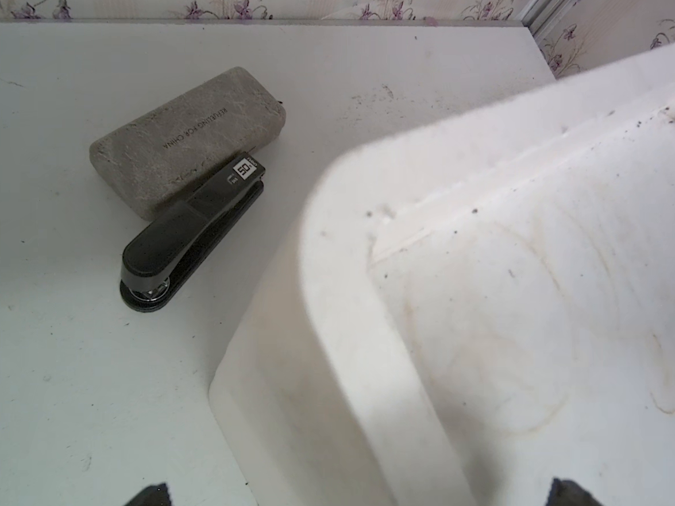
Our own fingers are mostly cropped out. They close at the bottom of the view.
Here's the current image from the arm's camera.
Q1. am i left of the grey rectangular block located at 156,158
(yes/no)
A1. no

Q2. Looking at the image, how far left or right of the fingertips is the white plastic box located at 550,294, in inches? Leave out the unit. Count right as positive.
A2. 2.6

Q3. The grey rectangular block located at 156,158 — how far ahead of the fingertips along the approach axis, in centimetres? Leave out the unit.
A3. 25.8

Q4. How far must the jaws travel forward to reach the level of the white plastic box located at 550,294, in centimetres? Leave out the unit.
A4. 5.8

